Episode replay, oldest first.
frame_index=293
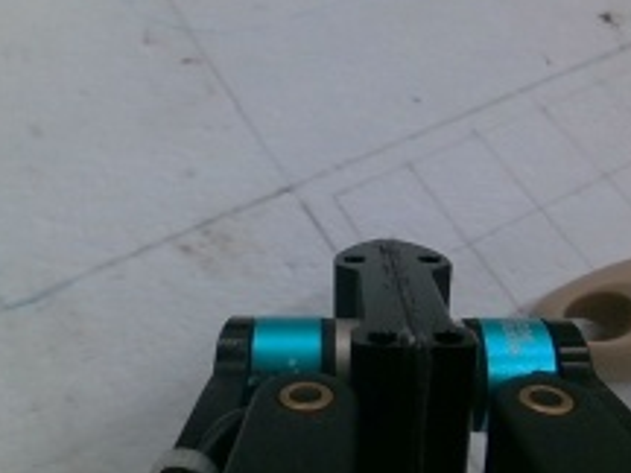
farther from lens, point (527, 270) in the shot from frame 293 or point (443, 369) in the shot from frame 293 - point (527, 270) in the shot from frame 293
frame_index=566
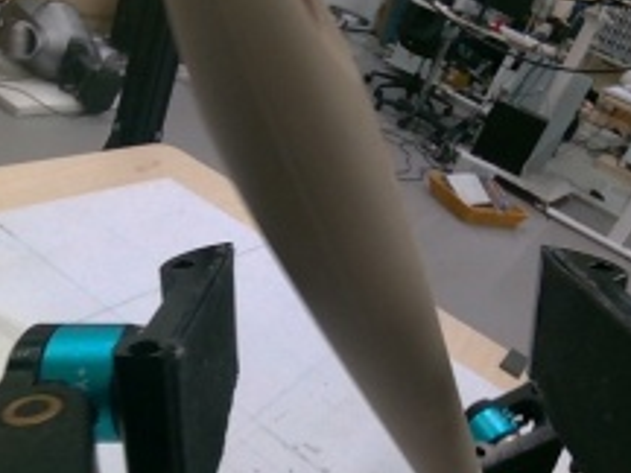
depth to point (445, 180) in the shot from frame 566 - 289 cm
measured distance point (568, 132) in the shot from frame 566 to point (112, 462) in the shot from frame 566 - 427 cm
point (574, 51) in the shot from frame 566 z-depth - 384 cm
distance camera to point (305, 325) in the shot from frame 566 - 49 cm
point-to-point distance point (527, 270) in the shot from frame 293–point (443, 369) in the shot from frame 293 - 7 cm
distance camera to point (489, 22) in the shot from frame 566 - 406 cm
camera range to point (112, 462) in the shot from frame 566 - 32 cm
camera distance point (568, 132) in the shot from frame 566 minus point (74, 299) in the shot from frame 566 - 371 cm
